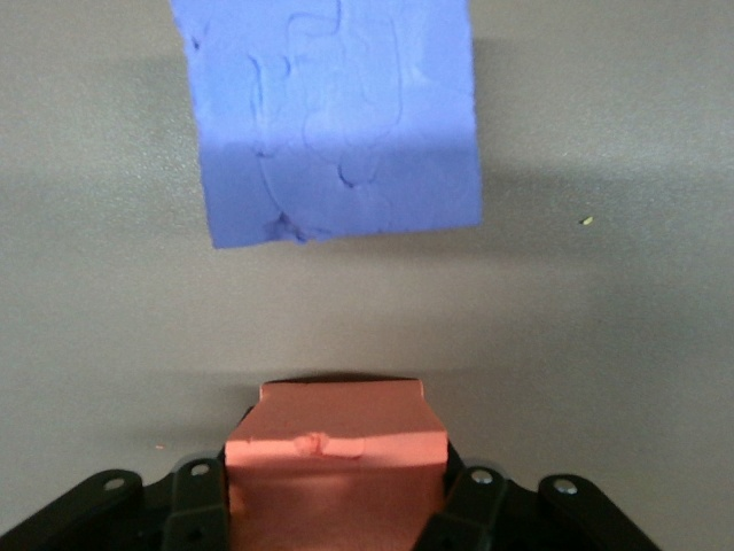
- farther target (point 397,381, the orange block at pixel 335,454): Point 397,381
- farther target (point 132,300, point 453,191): Point 132,300
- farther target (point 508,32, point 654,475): Point 654,475
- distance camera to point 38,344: 16.5 centimeters
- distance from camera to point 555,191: 15.5 centimeters
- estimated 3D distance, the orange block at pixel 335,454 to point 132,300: 9.7 centimeters
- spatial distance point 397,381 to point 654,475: 11.2 centimeters
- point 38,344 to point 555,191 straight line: 19.7 centimeters
